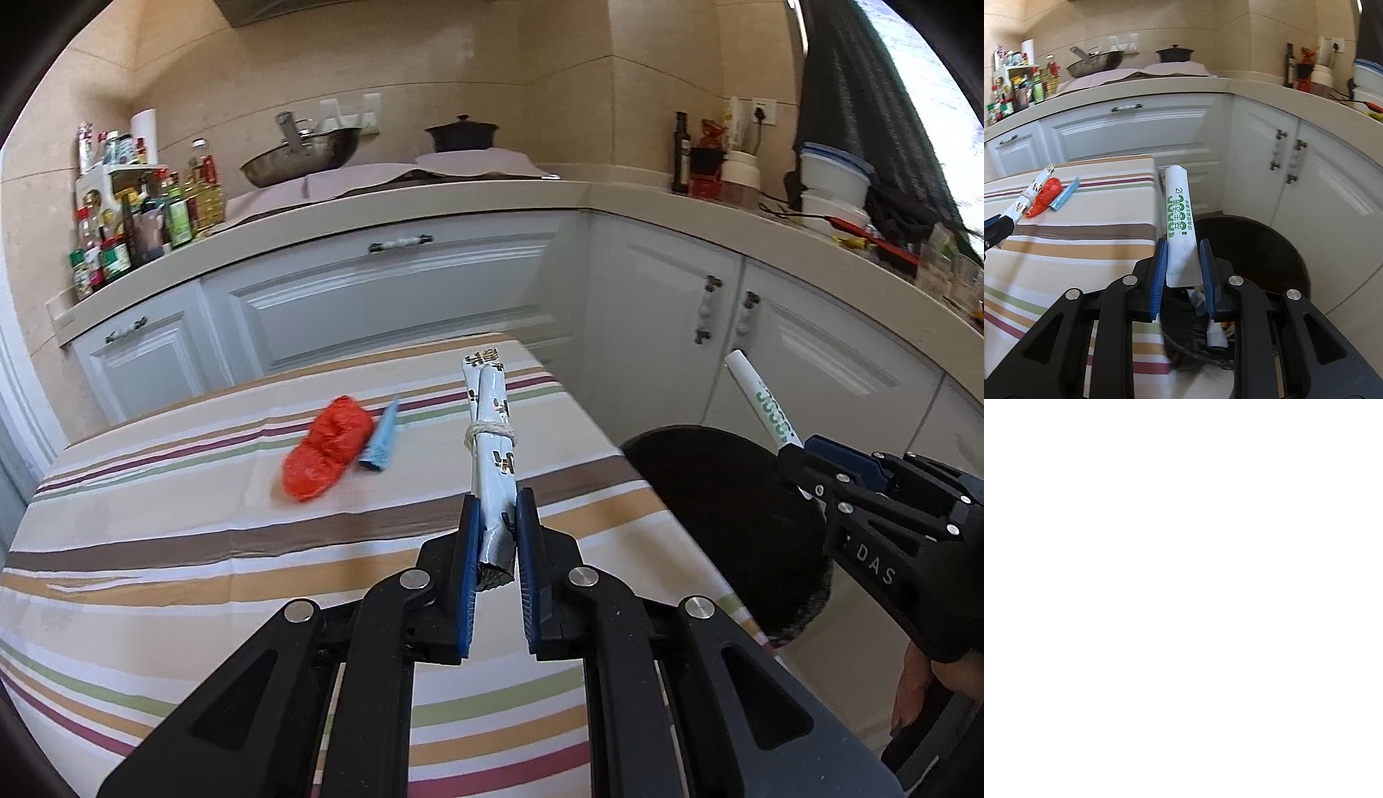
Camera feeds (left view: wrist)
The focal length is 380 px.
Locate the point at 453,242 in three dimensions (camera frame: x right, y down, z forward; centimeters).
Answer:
(-8.3, -32.6, 66.6)

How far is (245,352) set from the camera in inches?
24.27

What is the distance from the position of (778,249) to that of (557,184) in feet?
1.497

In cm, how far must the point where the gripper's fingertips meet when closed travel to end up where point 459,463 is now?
15.0

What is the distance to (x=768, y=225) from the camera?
1.147ft

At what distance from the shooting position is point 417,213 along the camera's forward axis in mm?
594

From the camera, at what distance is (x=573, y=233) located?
74.0 centimetres

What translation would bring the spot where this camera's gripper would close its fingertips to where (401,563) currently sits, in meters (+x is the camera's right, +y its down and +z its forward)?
(-0.057, 0.056, 0.079)

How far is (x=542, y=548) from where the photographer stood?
0.087 m

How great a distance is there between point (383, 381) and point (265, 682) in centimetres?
34.9

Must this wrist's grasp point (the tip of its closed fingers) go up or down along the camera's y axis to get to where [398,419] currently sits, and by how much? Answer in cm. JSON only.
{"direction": "up", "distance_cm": 2.8}

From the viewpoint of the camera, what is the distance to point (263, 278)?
0.556m

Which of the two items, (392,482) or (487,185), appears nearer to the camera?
(392,482)

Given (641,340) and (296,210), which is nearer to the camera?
(296,210)

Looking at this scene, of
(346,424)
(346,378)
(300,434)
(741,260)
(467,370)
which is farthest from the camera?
(741,260)

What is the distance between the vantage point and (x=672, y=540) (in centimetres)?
21.2

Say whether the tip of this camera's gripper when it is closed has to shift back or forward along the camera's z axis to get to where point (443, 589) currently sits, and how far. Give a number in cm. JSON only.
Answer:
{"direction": "back", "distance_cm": 5.3}

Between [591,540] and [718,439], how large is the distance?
0.281m

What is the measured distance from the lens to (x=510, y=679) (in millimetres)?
151

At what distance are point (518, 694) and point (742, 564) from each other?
38.1cm

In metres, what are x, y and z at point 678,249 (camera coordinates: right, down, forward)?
(0.310, -0.278, 0.548)

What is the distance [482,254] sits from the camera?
0.704m

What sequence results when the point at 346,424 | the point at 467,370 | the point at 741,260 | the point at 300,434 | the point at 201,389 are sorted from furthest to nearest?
the point at 201,389 > the point at 741,260 > the point at 300,434 > the point at 346,424 > the point at 467,370

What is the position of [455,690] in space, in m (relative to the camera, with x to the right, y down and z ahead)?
(-0.021, 0.136, 0.147)

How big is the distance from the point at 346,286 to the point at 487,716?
26.91 inches

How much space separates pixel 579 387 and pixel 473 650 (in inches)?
34.81

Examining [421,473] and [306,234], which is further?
[306,234]
